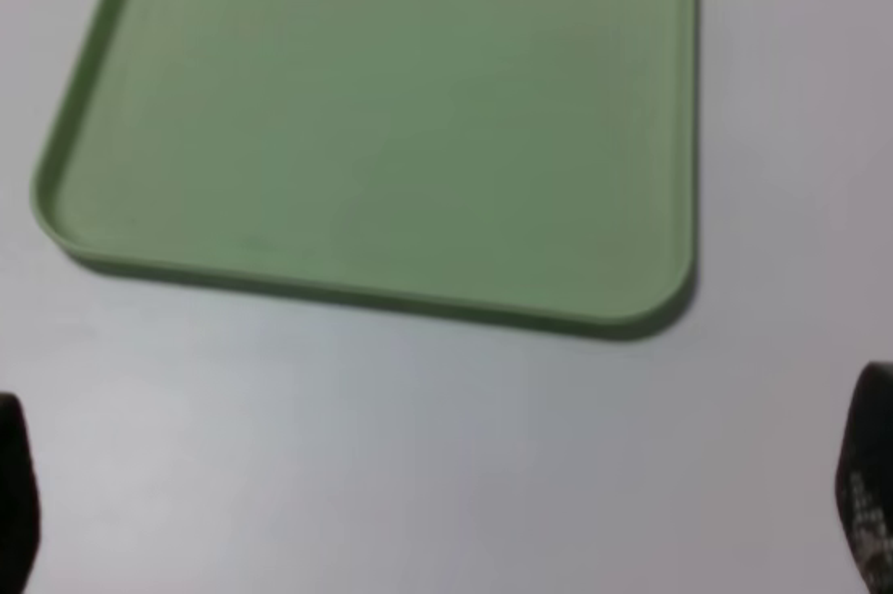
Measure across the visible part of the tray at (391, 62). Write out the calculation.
True size ≈ 27.2 cm
Edges: (75, 73), (692, 78)
Apparent size = √((692 - 75)² + (78 - 73)²) = 617 px
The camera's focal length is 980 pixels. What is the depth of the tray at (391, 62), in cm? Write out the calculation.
Depth = focal length × true size / apparent size = 980 × 27.2 / 617 = 43.2 cm
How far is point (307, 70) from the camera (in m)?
0.444
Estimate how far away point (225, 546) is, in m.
0.340
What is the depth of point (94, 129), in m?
0.431
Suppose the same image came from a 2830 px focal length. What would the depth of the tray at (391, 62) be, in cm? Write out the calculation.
Depth = focal length × true size / apparent size = 2830 × 27.2 / 617 = 124.8 cm
